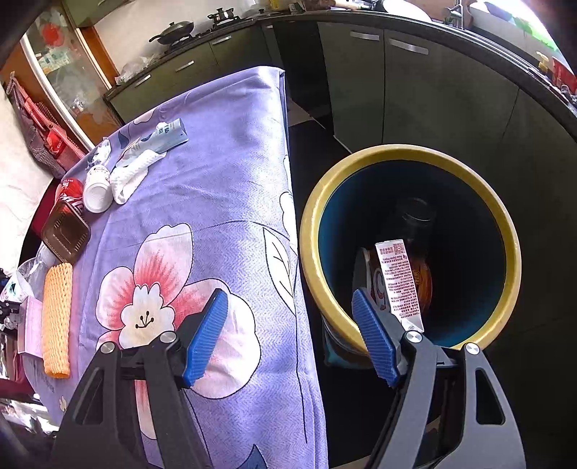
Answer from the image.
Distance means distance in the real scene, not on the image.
Prompt: Tell me the distance between the spot at (122, 240) and the spot at (149, 326).
Response: 10.4 cm

Prompt: Depth to the spot at (149, 326), please.
Response: 12.9 cm

Prompt: Report the depth value at the spot at (196, 248).
Response: 15.3 cm

Prompt: For the log: distance between the spot at (371, 341) and the spot at (299, 152)?
Response: 125.3 cm

Prompt: Say whether the spot at (111, 222) is located less than 50 cm from the camera that shot this. Yes or no?
Response: Yes

Prompt: How far is it from the spot at (196, 248) over to the spot at (111, 222)?
Response: 15.2 cm

Prompt: How far from the camera would you say the spot at (371, 341) is?
Response: 8.4 cm

